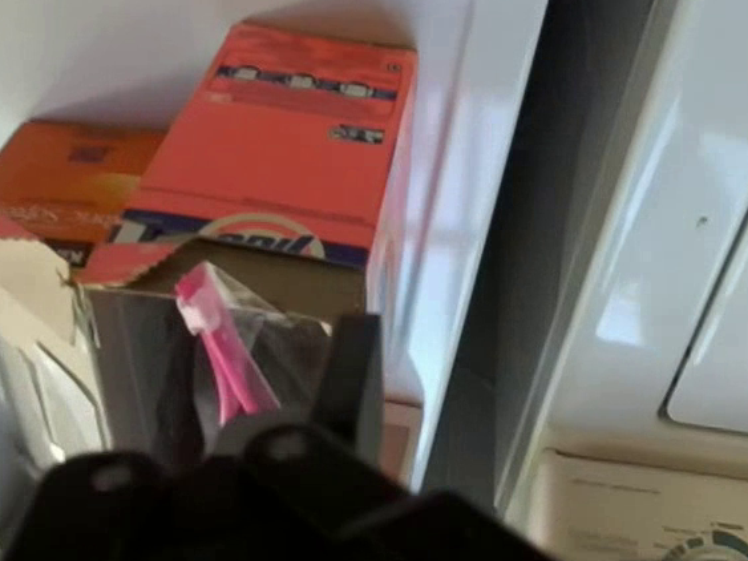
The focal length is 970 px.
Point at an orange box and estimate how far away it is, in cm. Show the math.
Pixel: (269, 176)
Endpoints: (170, 131), (391, 158)
Apparent span = sqrt((391 - 170)^2 + (158 - 131)^2) = 223 px
True span ≈ 9.9 cm
Distance from the camera = focal length * true span / apparent span = 970 * 9.9 / 223 = 43.1 cm
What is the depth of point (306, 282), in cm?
37.2
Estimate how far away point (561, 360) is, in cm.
66.5
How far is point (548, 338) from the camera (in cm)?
68.9
